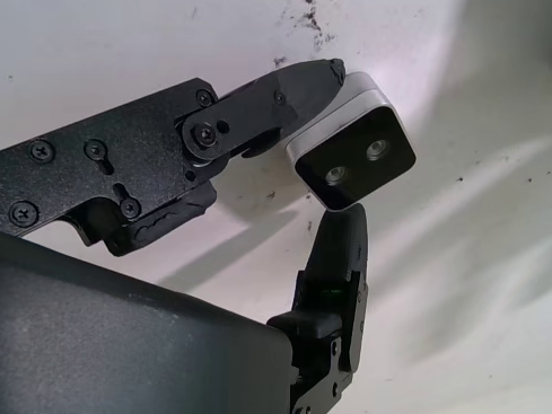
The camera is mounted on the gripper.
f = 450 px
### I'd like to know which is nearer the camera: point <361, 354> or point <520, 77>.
point <520, 77>

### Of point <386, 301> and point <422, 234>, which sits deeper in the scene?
point <386, 301>

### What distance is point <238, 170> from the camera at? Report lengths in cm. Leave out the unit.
19.1

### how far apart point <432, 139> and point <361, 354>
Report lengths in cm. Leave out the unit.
24.0

